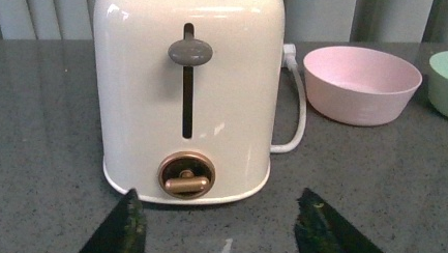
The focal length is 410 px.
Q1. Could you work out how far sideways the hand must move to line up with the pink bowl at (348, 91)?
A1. Right by 6.1 inches.

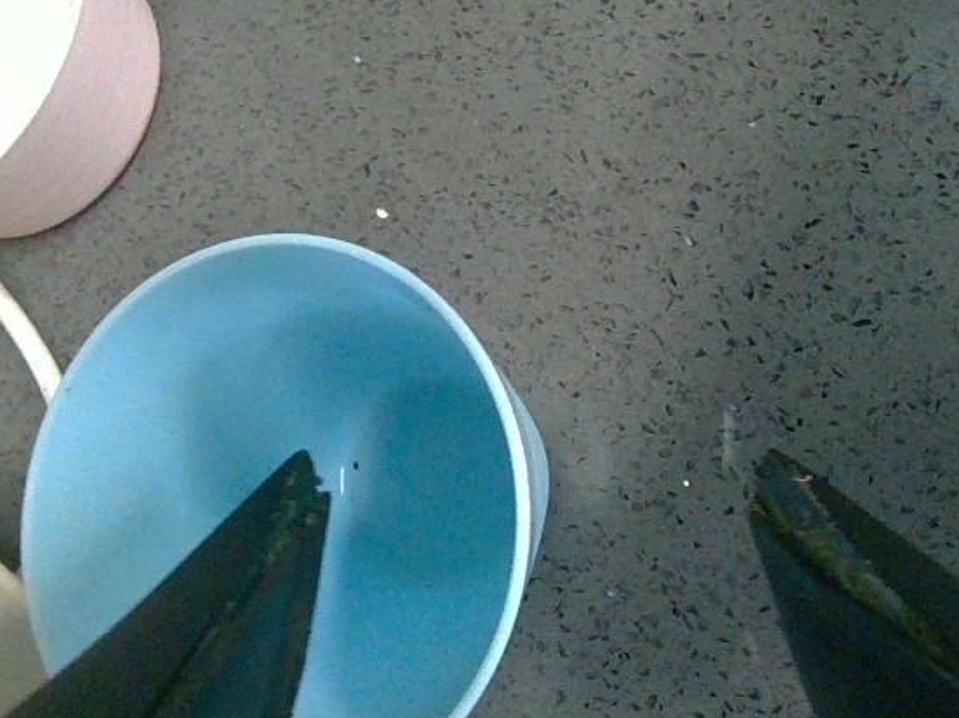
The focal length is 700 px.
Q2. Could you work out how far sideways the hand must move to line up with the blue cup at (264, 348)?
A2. Left by 1.9 inches.

